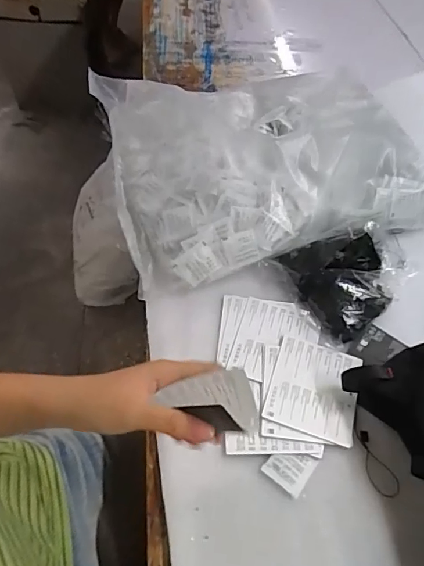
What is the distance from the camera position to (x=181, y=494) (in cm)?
40.8

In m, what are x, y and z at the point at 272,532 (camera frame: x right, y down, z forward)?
(0.053, 0.214, 0.398)

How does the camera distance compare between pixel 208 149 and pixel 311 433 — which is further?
pixel 208 149

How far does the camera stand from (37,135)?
1.864 metres

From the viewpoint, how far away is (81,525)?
0.444 m

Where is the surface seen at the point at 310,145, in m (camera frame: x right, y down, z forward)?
(0.122, -0.170, 0.537)

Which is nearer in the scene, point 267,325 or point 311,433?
point 311,433

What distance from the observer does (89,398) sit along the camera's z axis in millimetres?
337

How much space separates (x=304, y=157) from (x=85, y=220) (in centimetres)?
90.4

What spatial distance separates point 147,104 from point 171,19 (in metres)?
0.524

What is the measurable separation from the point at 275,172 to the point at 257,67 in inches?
16.92

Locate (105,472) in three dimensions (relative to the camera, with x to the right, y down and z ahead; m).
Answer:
(-0.110, 0.197, 0.484)

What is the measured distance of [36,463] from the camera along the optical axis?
0.457 meters

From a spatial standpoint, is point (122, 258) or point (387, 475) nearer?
point (387, 475)

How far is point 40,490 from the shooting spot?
0.437 m

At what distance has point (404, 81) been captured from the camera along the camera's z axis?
0.795 m

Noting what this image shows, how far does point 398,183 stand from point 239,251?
236 mm

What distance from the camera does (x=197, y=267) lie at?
1.695 ft

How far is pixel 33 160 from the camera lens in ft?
5.769

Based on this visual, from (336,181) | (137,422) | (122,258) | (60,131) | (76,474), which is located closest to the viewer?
(137,422)

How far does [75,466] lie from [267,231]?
12.74 inches

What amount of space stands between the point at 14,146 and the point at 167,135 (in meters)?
1.516

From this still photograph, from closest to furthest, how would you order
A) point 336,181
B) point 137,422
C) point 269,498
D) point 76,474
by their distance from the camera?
1. point 137,422
2. point 269,498
3. point 76,474
4. point 336,181
